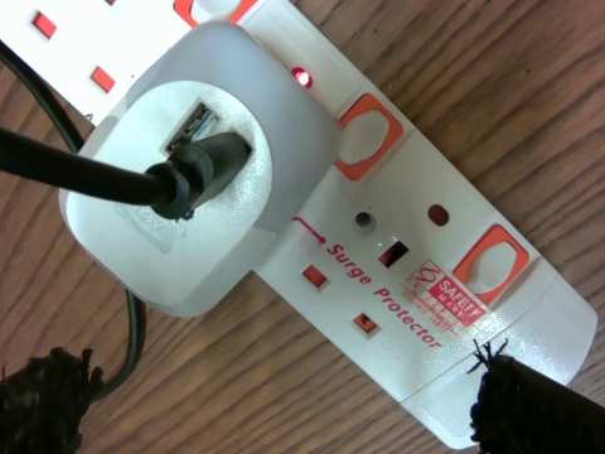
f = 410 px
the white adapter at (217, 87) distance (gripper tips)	6.5 centimeters
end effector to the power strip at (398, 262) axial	3.4 centimeters
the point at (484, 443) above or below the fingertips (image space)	below
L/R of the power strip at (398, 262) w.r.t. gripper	right
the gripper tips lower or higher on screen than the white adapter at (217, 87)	lower
